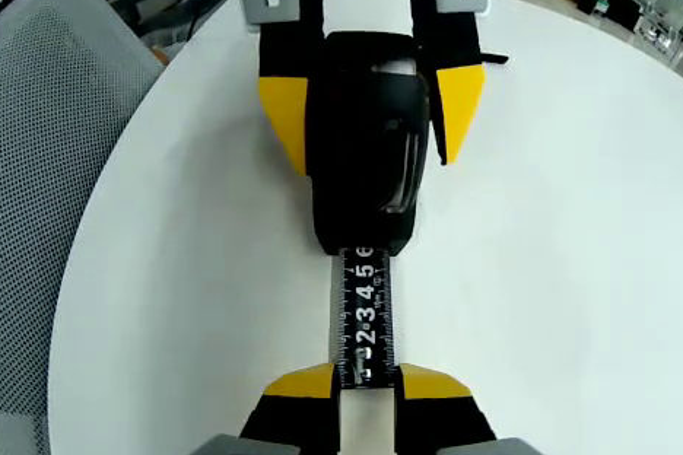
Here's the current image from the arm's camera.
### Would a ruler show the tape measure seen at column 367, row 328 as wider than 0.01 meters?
Yes.

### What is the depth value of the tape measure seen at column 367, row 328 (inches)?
4.9

